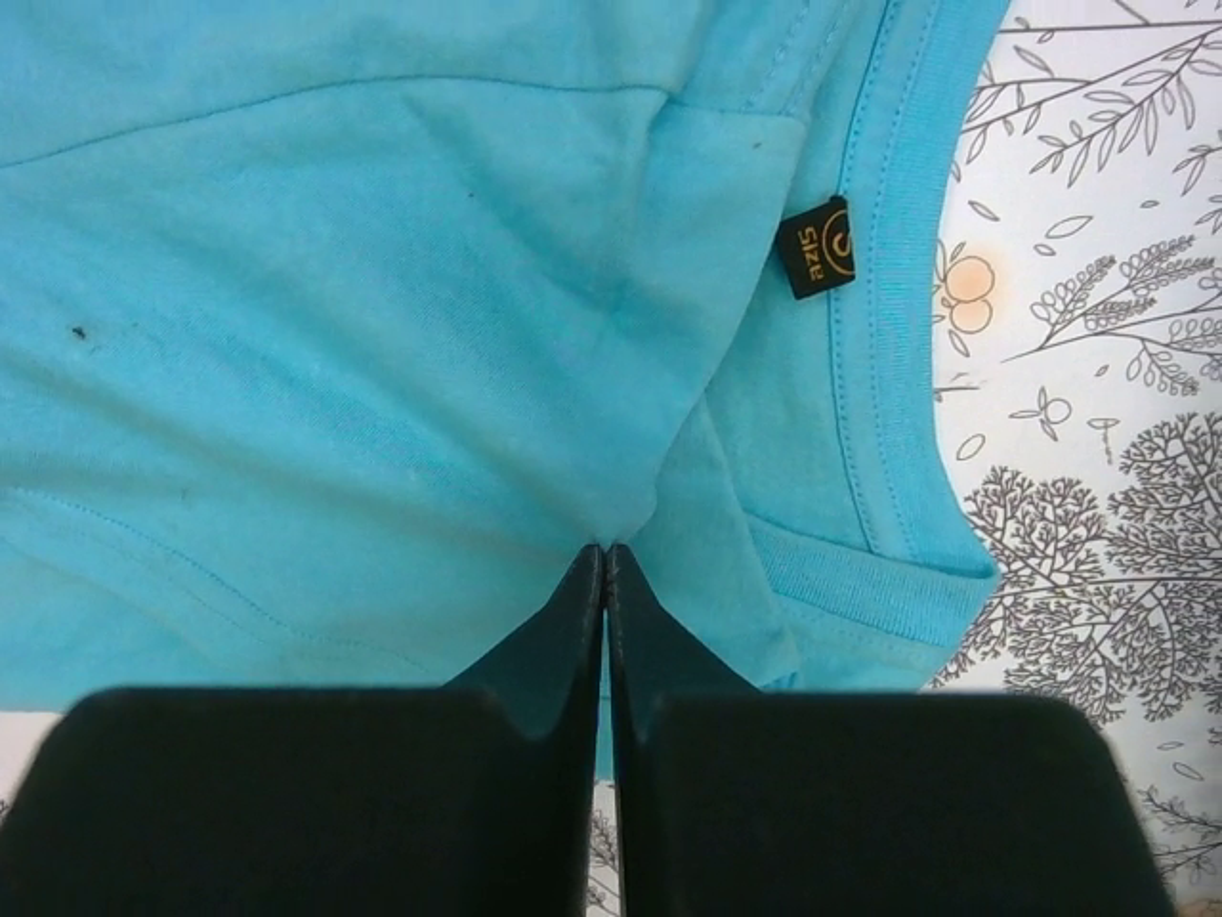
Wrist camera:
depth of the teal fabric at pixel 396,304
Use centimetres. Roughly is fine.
15 cm, roughly.
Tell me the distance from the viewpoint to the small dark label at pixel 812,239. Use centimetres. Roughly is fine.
It's roughly 15 cm from the lens.
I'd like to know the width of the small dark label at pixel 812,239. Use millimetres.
About 14 mm.
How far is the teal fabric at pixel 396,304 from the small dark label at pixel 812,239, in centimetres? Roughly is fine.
The distance is about 9 cm.
